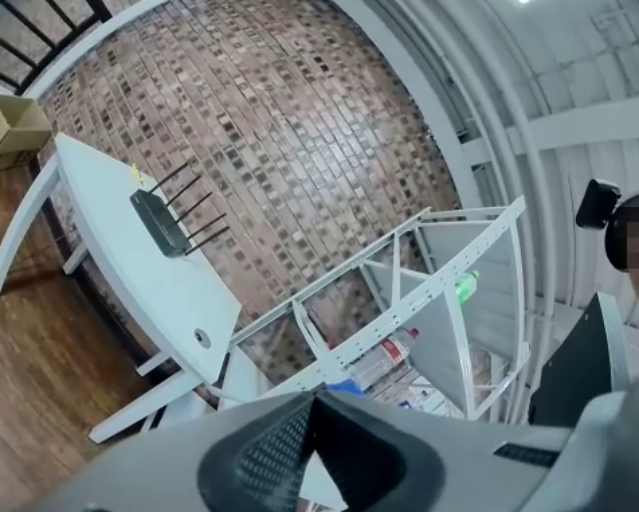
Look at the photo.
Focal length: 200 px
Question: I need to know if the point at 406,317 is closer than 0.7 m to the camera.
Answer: Yes

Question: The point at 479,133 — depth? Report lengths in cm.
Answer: I'd estimate 150.2 cm.

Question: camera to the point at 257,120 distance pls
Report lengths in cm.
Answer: Looks like 100.1 cm.

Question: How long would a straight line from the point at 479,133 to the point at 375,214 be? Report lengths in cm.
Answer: It's about 149.2 cm.

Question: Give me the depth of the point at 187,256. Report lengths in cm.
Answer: 76.4 cm, roughly.

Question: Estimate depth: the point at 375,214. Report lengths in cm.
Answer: About 121.2 cm from the camera.

